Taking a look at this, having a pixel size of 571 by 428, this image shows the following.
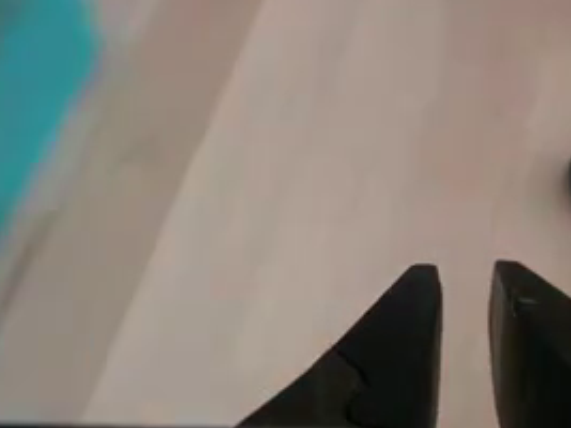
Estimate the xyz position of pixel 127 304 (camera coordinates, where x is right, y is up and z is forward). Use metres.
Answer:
(-0.064, -0.037, 0.301)

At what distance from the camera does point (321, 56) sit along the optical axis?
0.332m

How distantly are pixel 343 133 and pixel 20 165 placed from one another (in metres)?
0.139

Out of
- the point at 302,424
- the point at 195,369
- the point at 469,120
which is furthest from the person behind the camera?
the point at 469,120

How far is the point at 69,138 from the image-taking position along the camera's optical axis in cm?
32.6

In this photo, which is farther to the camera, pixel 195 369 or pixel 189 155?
pixel 189 155

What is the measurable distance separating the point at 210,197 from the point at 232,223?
15 mm

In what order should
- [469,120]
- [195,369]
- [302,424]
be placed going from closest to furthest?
[302,424] < [195,369] < [469,120]

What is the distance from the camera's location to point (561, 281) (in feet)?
0.952

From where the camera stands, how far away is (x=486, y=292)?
291 mm

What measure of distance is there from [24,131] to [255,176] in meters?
0.096

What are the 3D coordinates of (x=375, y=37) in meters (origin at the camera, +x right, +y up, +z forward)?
(0.045, 0.087, 0.334)

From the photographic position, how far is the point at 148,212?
313 millimetres

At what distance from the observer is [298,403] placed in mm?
65

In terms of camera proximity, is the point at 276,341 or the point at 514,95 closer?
the point at 276,341

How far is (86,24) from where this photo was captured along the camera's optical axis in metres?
0.322

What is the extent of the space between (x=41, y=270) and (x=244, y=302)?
0.086 meters

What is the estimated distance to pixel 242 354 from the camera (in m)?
0.291

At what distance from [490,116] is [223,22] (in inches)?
5.40

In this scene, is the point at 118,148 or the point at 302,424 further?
the point at 118,148

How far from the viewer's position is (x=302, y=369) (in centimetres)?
28.8

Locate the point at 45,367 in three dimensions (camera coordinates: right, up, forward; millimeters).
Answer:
(-93, -60, 295)

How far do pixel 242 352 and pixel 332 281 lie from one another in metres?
0.047
